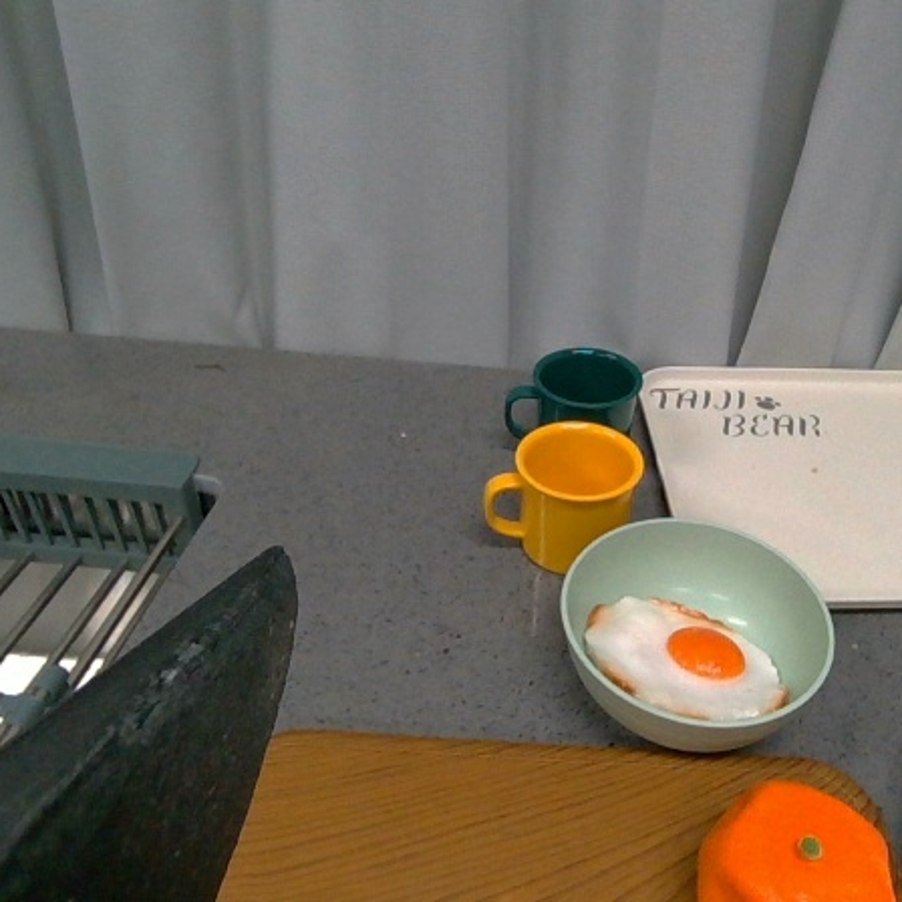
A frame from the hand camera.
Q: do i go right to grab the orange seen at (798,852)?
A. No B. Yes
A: B
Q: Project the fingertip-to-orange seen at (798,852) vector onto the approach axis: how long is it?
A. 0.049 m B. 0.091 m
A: B
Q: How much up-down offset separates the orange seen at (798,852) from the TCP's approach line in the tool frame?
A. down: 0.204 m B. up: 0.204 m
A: A
